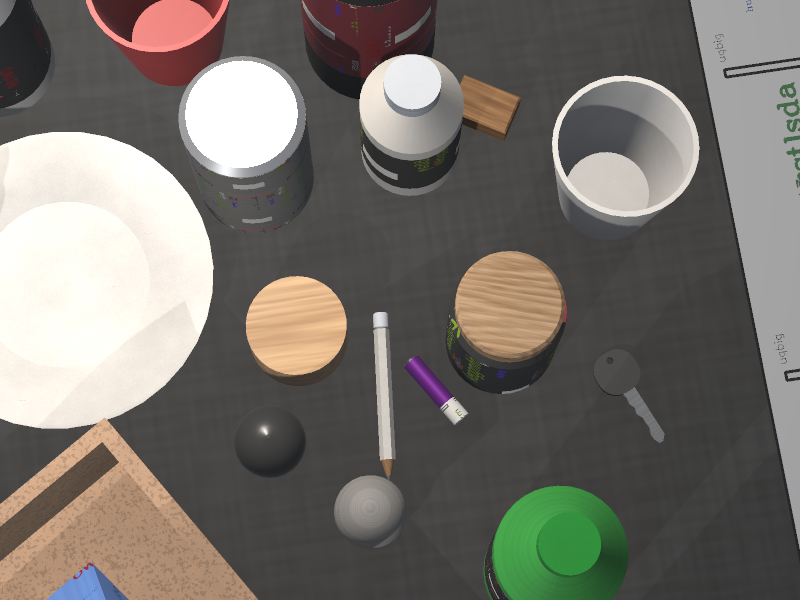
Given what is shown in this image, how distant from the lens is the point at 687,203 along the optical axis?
44.63 inches

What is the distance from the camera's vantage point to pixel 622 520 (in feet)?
3.587

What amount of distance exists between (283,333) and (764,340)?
33.16 inches

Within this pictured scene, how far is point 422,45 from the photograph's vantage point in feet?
3.599

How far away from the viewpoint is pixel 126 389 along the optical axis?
3.583ft

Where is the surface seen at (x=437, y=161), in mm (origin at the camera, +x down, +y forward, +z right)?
(-76, 1080, 21)

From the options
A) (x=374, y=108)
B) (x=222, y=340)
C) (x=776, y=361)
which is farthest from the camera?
(x=776, y=361)

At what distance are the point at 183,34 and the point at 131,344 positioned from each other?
0.187m

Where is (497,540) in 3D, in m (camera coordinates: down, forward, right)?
(0.120, 0.982, 0.049)

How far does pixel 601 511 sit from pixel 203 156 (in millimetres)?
271

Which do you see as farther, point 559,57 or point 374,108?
point 559,57

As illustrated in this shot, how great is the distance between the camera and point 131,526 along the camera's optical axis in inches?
42.83

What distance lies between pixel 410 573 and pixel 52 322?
246 mm

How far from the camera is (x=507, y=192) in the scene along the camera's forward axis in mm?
1134

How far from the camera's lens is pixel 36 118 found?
1.142 metres

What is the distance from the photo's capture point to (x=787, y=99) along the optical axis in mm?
1871

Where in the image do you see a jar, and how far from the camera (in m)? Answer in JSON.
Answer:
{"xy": [505, 322], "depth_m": 1.015}

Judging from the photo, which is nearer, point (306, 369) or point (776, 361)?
point (306, 369)

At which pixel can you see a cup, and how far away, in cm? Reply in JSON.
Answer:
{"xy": [622, 155], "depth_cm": 113.6}
